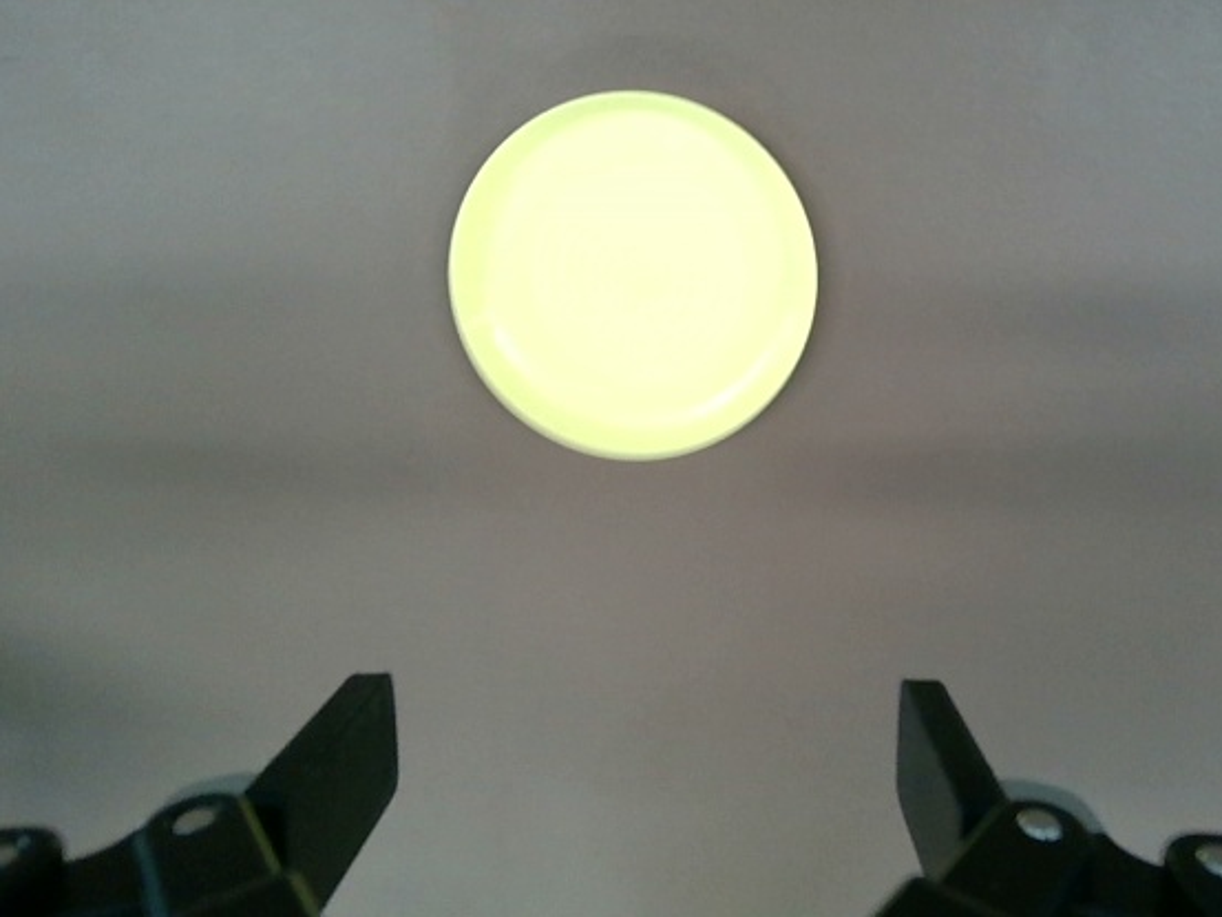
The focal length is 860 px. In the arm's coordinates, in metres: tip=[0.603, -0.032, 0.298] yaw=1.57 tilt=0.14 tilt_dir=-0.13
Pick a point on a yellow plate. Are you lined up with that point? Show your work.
Yellow plate: at (630, 266)
Spot straight below the gripper: (695, 361)
Error right in the image ≈ -0.033 m
Error up in the image ≈ 0.051 m
Image right, in the arm's axes = (cos(yaw), sin(yaw)) = (cos(1.57), sin(1.57)) = (0.001, 1.000)
Image up, in the arm's axes = (-sin(yaw), cos(yaw)) = (-1.000, 0.001)
Move = error right × image right + error up × image up = -0.033 × (0.001, 1.000) + 0.051 × (-1.000, 0.001) = (-0.051, -0.033) m
New position = tip + move = (0.603, -0.032) + (-0.051, -0.033) = (0.552, -0.065) m
Distance to move = √((-0.051)² + (-0.033)²) = 0.061 m
Lined up (within 0.02 m)? 0.061 ≥ 0.02, so no
